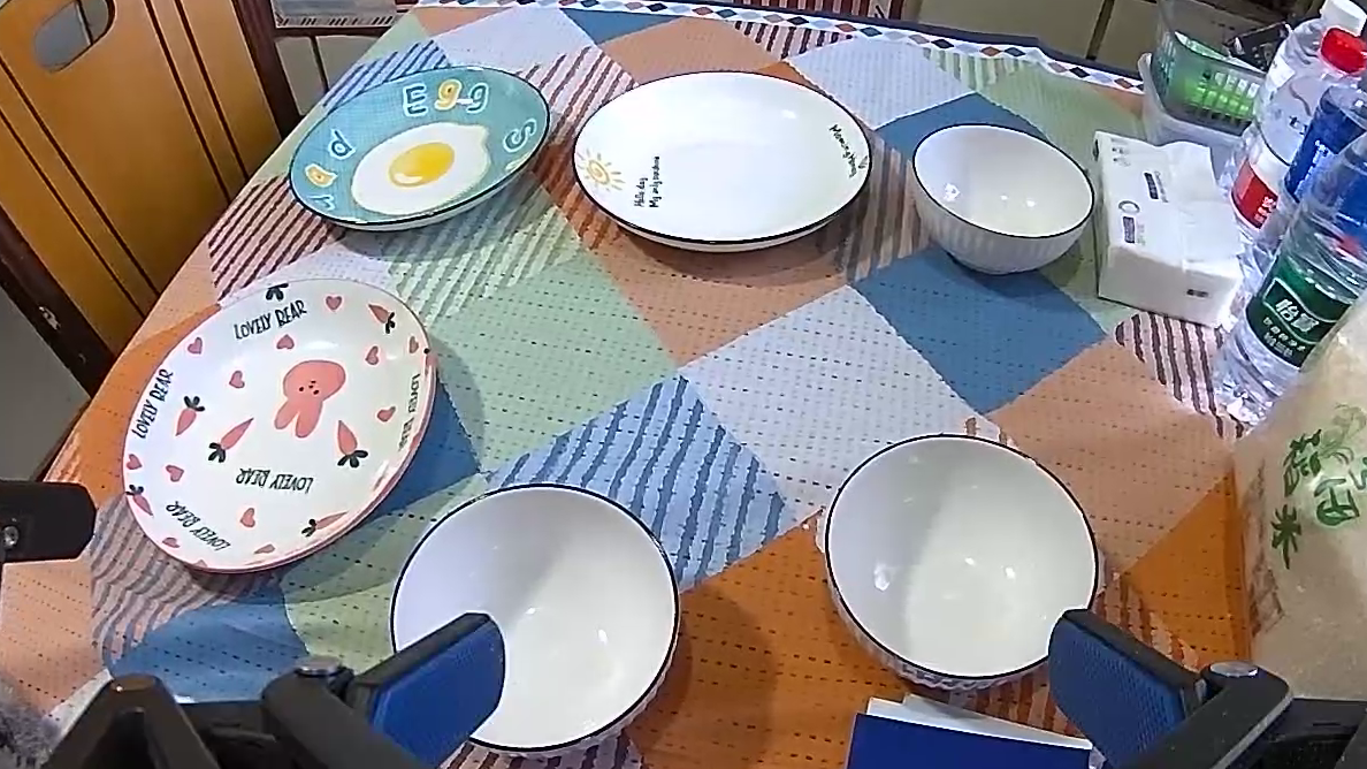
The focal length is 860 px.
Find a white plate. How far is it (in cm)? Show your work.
Pixel: (723, 161)
Edge pixels: (572, 161), (871, 161)
Span in the image = 871 - 572 = 299 px
True span ≈ 20.2 cm
Depth = focal length · true span / span in the image = 860 · 20.2 / 299 = 58.1 cm
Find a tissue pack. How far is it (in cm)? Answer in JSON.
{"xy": [1169, 234], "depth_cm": 50.5}
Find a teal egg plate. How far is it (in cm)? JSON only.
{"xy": [421, 165], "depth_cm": 57.9}
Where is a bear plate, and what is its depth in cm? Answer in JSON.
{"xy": [283, 424], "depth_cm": 43.7}
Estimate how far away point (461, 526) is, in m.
0.356
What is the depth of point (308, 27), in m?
1.532
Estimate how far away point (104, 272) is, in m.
0.600
